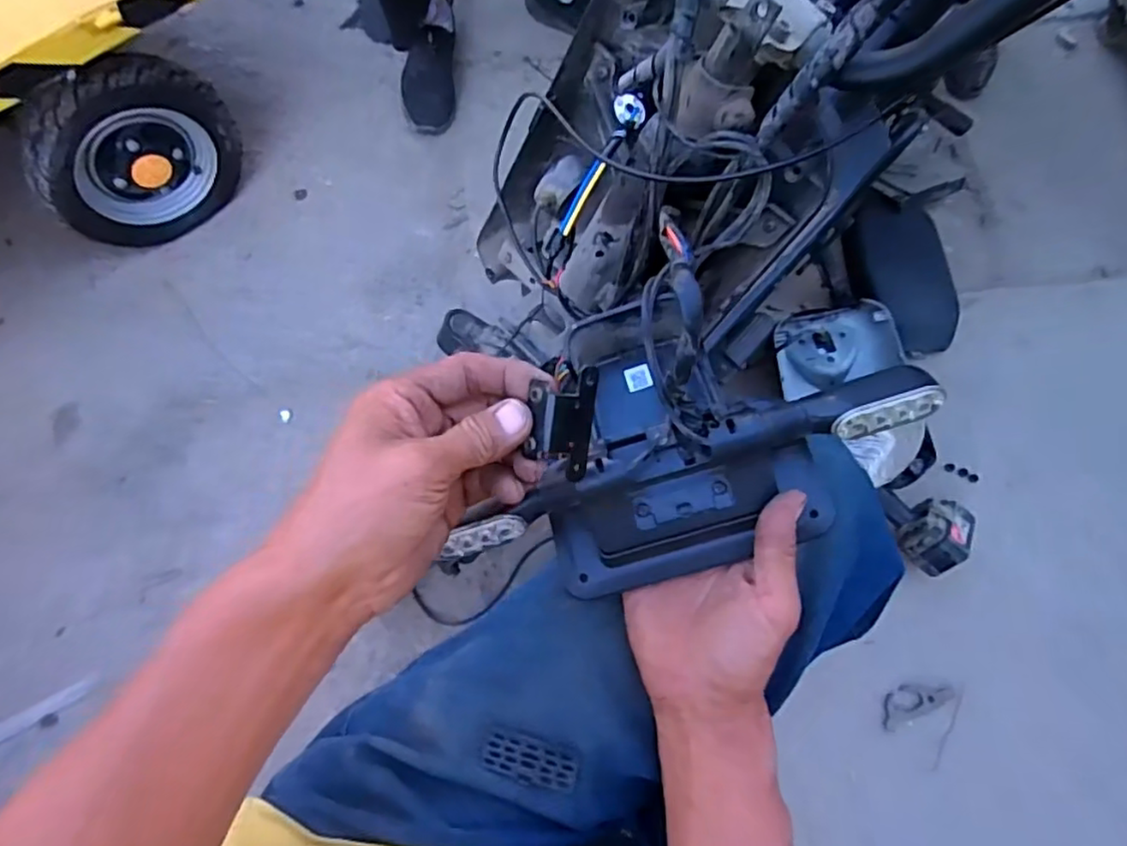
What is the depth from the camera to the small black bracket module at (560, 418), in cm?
33.3
